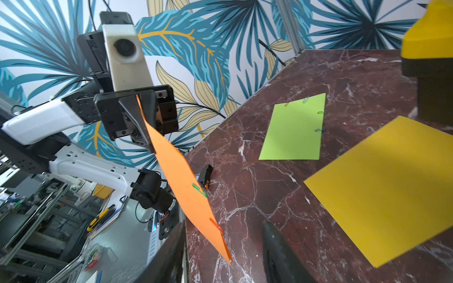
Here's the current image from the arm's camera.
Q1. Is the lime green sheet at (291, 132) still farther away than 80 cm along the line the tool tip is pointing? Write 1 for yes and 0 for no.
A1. 0

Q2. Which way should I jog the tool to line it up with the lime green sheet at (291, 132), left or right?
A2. Hmm, right.

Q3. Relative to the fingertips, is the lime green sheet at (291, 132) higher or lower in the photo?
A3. In the photo, the lime green sheet at (291, 132) appears higher than the fingertips.

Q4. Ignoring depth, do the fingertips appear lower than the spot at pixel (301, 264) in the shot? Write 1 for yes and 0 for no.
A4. 0.

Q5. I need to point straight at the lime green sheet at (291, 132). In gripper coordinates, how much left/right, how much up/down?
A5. Move 18.6 cm to the right and 9.0 cm down.

